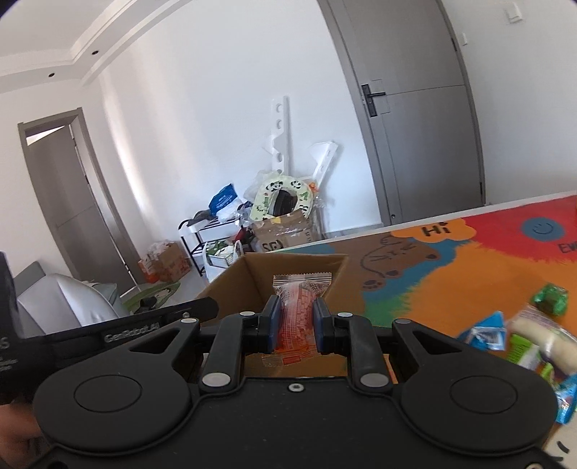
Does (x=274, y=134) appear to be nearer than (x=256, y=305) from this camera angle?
No

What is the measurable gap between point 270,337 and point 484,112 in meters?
1.93

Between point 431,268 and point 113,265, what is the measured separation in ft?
9.62

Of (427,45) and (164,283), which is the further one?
(164,283)

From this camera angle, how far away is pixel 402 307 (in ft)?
1.07

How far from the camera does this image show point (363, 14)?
1.32 metres

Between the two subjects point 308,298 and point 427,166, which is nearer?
point 308,298

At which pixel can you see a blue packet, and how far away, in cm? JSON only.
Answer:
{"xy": [484, 335], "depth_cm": 20.0}

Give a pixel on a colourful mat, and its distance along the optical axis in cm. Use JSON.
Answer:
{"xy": [468, 263], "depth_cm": 34.7}

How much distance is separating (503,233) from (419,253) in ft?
0.55

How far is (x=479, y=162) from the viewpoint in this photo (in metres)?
1.59

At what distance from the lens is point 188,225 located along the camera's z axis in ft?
6.85

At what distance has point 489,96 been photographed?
3.778 feet

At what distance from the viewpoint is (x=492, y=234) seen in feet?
1.25

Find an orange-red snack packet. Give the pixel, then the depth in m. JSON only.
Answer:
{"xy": [299, 307], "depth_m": 0.136}

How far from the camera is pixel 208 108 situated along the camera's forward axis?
1.83 meters

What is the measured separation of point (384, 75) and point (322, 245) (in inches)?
61.10

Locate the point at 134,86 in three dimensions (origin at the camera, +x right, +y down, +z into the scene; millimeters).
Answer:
(-1461, -1376, 1826)

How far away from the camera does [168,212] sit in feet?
7.73

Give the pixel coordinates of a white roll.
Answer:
(544,344)

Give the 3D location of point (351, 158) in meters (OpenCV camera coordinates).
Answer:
(0.389, -0.563, 1.816)
